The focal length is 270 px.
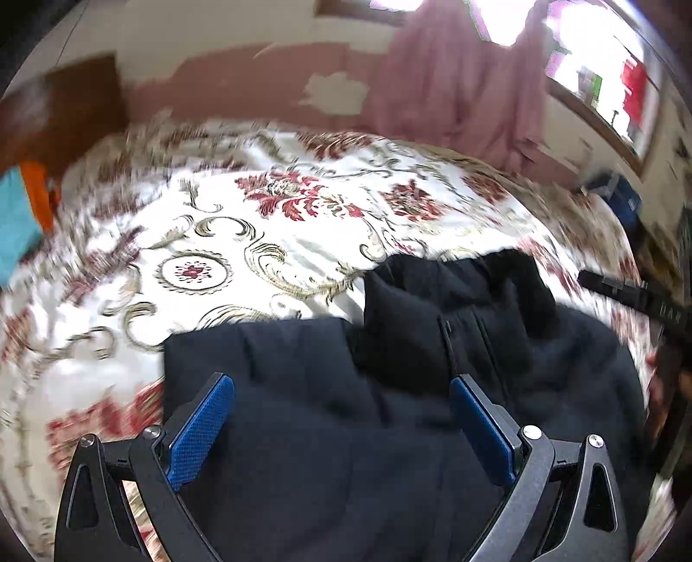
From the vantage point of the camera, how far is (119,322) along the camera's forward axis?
0.17 meters

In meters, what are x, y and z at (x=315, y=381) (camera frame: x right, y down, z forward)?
(-0.018, 0.055, 0.178)

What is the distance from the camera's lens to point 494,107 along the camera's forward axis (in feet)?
2.06

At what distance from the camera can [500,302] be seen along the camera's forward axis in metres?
0.24

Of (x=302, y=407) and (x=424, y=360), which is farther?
(x=424, y=360)

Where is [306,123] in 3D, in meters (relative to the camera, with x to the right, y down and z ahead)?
(-0.129, -0.656, 0.819)

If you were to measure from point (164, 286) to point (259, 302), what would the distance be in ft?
0.32

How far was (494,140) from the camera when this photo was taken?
2.367ft

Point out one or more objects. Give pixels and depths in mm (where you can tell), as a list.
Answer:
- dark blue bag [619, 199]
- floral bedspread [281, 242]: 290 mm
- dark navy padded jacket [389, 389]: 204 mm

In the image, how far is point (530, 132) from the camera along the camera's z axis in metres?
0.66

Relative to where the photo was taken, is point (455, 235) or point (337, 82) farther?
point (337, 82)

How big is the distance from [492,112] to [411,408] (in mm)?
994

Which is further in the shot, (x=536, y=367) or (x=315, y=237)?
(x=315, y=237)

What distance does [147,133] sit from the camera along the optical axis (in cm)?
60.6

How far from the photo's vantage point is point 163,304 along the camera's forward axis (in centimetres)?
19.9

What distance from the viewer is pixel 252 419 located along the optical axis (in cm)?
14.2

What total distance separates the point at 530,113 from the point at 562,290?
82.3cm

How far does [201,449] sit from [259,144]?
0.69m
